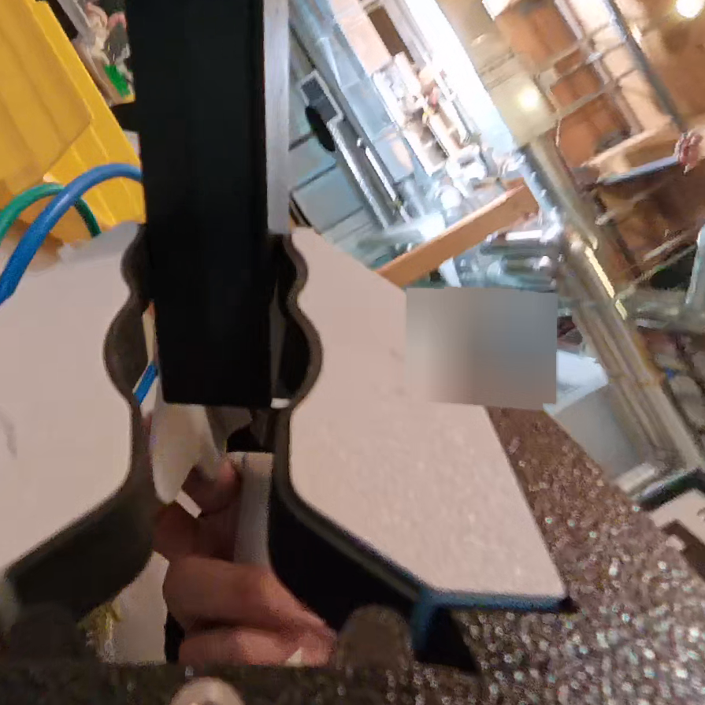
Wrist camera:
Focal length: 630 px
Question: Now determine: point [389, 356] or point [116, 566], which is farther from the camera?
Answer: point [389, 356]

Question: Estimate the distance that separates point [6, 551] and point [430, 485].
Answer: 4.7 centimetres

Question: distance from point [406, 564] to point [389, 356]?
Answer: 3.3 centimetres

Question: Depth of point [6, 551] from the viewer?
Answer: 6.1 centimetres

